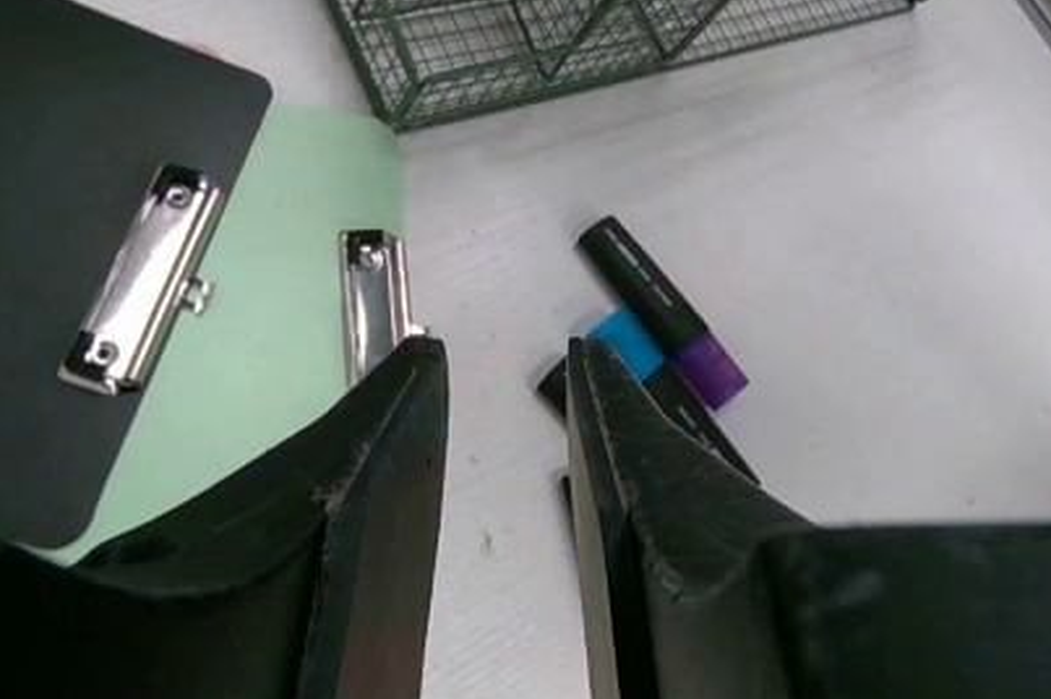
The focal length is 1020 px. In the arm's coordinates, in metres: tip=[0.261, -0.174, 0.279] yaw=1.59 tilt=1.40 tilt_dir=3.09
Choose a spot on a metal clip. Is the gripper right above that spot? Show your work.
Metal clip: pixel (152, 282)
Going straight down, the gripper lands at: (250, 622)
Offset right in the image ~ -0.055 m
Offset up in the image ~ 0.123 m
Image right, in the arm's axes = (cos(yaw), sin(yaw)) = (cos(1.59), sin(1.59)) = (-0.019, 1.000)
Image up, in the arm's axes = (-sin(yaw), cos(yaw)) = (-1.000, -0.019)
Move = offset right * image right + offset up * image up = -0.055 * (-0.019, 1.000) + 0.123 * (-1.000, -0.019) = (-0.122, -0.057) m
New position = tip + move = (0.261, -0.174) + (-0.122, -0.057) = (0.139, -0.231) m
Length of the move = sqrt((-0.122)**2 + (-0.057)**2) = 0.135 m
Lined up (within 0.02 m)? 0.135 >= 0.02, so no
